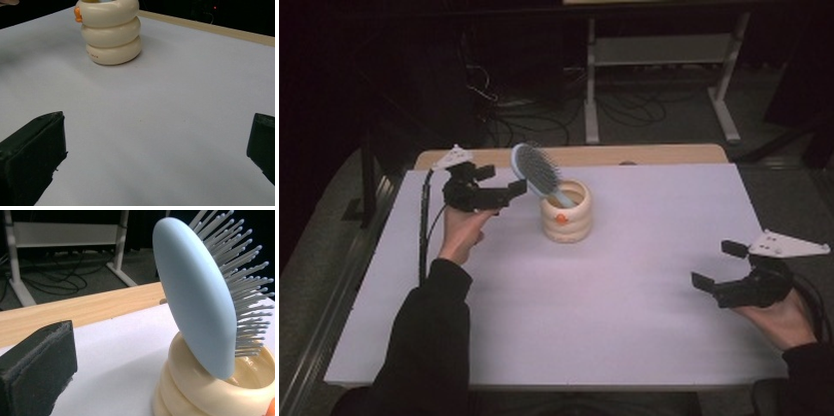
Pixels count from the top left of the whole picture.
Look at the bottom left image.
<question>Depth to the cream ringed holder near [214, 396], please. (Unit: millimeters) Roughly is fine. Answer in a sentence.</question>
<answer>Measured from the camera, the cream ringed holder near [214, 396] is 155 mm away.</answer>
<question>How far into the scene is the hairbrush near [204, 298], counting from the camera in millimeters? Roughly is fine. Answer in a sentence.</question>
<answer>The camera sees the hairbrush near [204, 298] at a depth of 98 mm.</answer>
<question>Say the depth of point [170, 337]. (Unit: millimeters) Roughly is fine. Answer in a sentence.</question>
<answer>From the viewpoint of this photo, point [170, 337] is 341 mm away.</answer>
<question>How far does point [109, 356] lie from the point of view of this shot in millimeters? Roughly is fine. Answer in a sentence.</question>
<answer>Relative to the camera, point [109, 356] sits at a depth of 290 mm.</answer>
